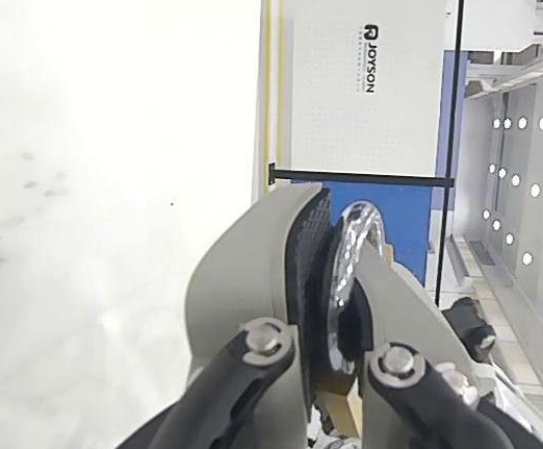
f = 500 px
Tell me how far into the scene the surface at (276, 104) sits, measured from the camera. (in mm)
about 3317 mm

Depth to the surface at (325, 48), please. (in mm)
about 3104 mm

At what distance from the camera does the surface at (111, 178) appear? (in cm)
about 33.8 cm

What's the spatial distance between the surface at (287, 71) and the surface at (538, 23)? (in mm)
about 9296 mm

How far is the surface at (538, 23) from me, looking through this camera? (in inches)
about 390.2 in

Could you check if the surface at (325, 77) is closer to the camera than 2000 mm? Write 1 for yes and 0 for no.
0

